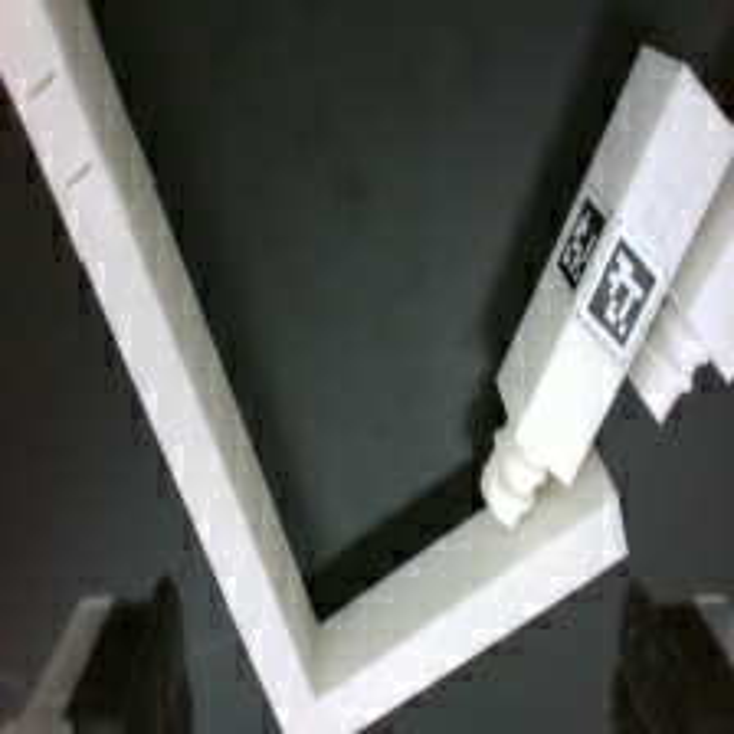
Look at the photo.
At which pixel can you see a white corner rail, and how far away, in mm? (198, 394), 215 millimetres
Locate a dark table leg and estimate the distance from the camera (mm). I can't answer that: there isn't a dark table leg in the photo.
